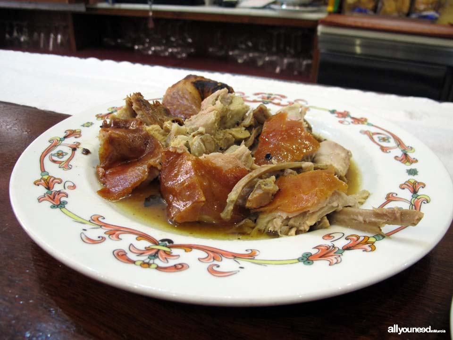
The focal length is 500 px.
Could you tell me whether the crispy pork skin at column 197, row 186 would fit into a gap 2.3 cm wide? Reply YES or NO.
NO
